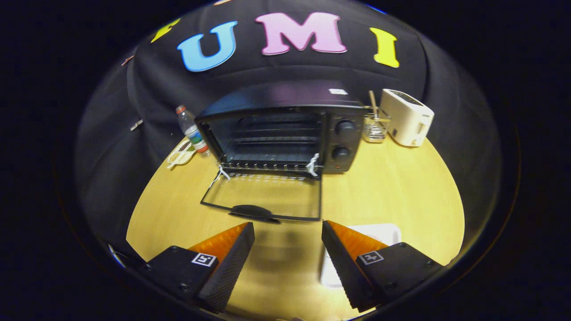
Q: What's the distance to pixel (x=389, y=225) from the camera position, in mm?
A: 217
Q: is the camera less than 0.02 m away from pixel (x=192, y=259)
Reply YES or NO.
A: NO
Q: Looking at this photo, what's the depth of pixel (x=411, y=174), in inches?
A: 11.7
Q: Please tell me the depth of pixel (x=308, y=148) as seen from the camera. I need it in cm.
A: 36.4
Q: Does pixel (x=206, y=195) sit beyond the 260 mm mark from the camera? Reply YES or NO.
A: YES
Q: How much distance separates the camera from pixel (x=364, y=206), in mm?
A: 269
